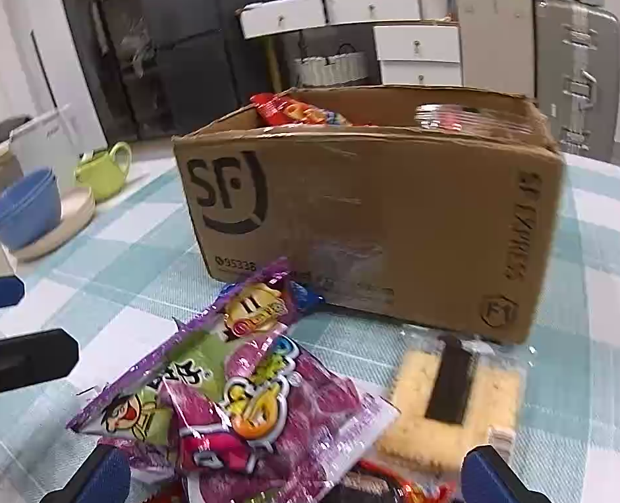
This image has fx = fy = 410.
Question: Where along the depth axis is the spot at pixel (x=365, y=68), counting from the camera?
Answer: 206.4 cm

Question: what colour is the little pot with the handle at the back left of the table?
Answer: lime green

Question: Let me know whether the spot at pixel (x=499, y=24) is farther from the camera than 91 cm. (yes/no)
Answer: Yes

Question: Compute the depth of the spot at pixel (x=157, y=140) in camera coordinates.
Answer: 312.1 cm

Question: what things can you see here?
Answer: cardboard box, snack packets, crackers, blue bowls, green pot, checked tablecloth, drawers

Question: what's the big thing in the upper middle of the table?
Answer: an open cardboard box

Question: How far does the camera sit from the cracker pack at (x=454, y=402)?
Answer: 16.9 cm

